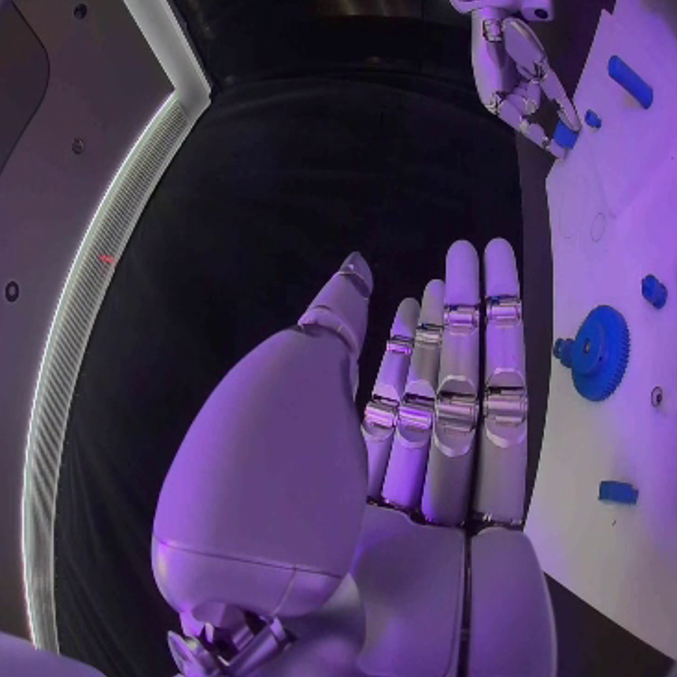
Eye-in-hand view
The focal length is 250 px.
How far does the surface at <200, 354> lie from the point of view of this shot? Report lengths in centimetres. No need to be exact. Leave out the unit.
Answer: 62
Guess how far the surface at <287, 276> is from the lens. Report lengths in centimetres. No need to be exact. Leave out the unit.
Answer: 62
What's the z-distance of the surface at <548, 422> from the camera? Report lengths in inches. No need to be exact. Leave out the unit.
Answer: 7
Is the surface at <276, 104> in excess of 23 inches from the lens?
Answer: Yep
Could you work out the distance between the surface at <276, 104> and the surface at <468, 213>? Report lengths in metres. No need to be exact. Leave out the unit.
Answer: 0.77
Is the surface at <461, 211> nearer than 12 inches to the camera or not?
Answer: Nope
